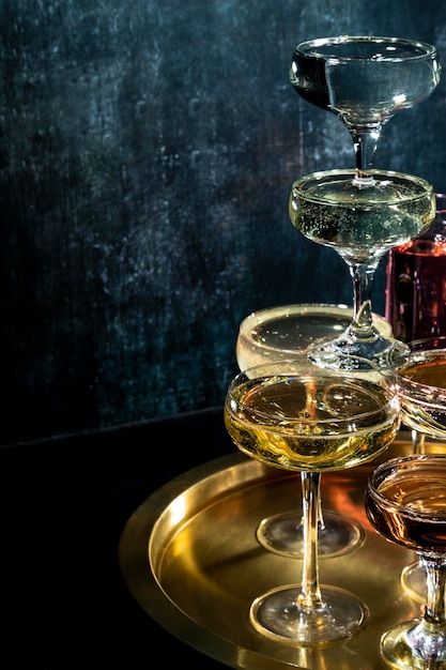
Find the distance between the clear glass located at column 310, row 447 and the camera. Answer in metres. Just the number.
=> 1.00
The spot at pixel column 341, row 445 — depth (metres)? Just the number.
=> 1.00
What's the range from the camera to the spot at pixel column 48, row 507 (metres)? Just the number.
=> 1.27
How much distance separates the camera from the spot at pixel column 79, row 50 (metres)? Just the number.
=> 1.45
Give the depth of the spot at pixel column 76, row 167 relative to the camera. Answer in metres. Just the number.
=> 1.49
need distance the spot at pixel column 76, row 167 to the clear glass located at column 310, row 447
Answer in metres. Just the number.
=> 0.55
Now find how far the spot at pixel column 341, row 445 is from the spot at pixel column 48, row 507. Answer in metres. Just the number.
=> 0.33
